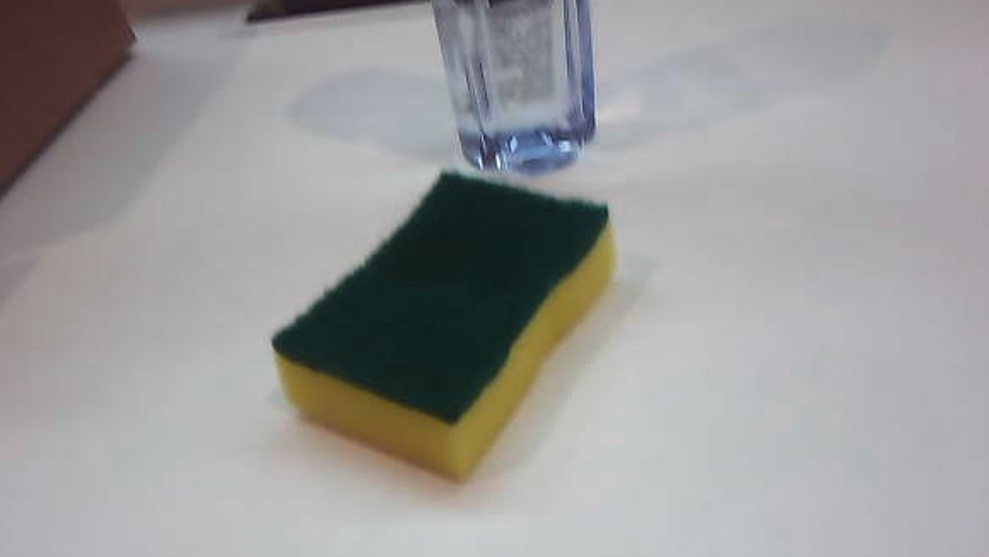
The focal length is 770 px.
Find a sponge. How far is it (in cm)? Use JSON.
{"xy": [415, 359], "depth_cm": 22.7}
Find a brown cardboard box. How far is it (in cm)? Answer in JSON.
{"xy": [36, 36], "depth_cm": 41.1}
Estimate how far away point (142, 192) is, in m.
0.373
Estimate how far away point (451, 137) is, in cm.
36.8
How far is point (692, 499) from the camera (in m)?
0.214
